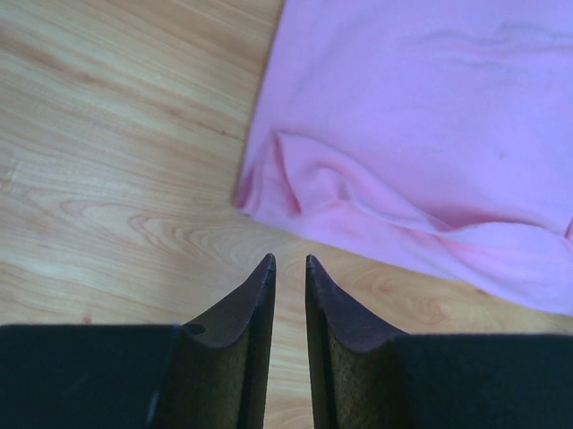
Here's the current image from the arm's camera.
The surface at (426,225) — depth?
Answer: 33 centimetres
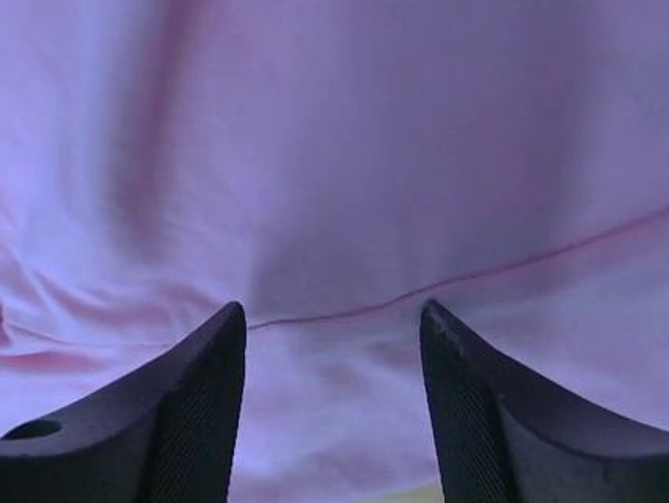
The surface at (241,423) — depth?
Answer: 18 centimetres
